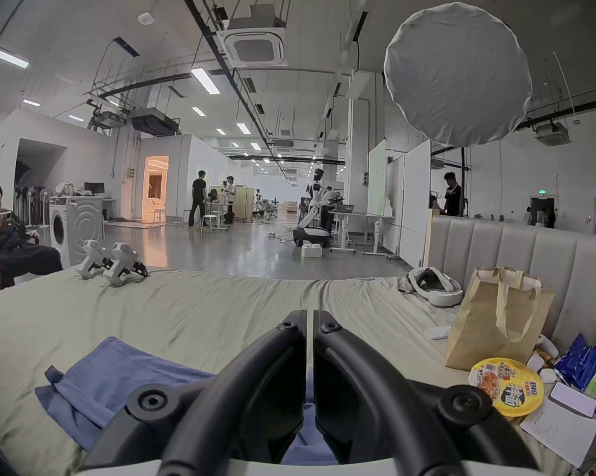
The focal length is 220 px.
- more distant of pixel (381, 257) / pixel (160, 179): pixel (160, 179)
- pixel (201, 231) z-depth: 18 ft
- spatial distance pixel (326, 350) to pixel (160, 179): 27 ft
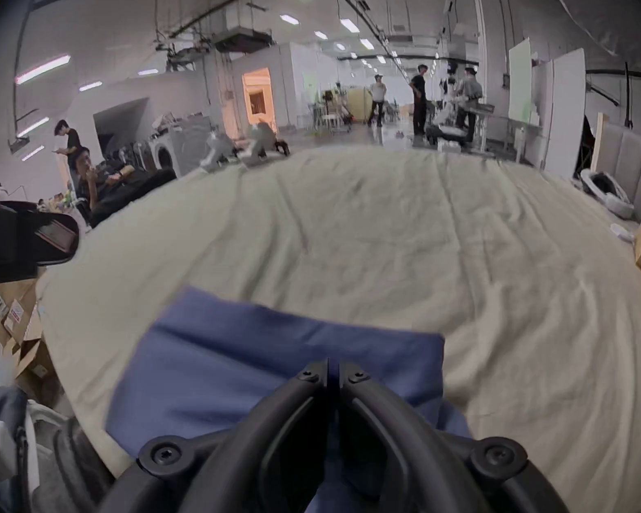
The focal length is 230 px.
- more distant of pixel (275, 411) / pixel (512, 389): pixel (512, 389)
- pixel (470, 103) z-depth: 9 ft
- spatial distance pixel (275, 411) to pixel (255, 99): 27 ft
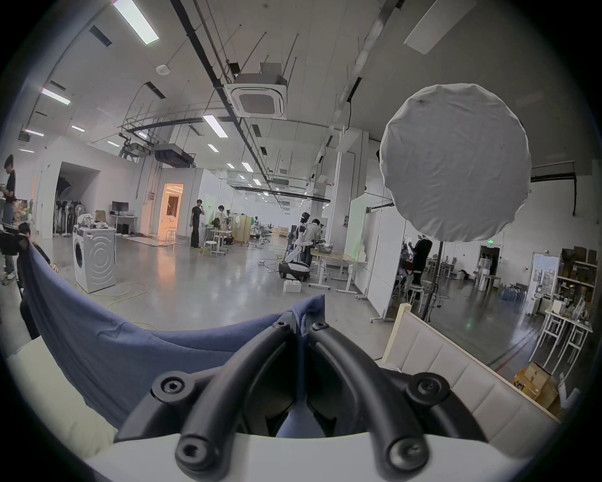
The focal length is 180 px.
- more distant of pixel (395, 256) / pixel (188, 175): pixel (188, 175)
- pixel (203, 288) z-depth: 9 ft
- spatial distance pixel (285, 160) to pixel (395, 256): 21 ft
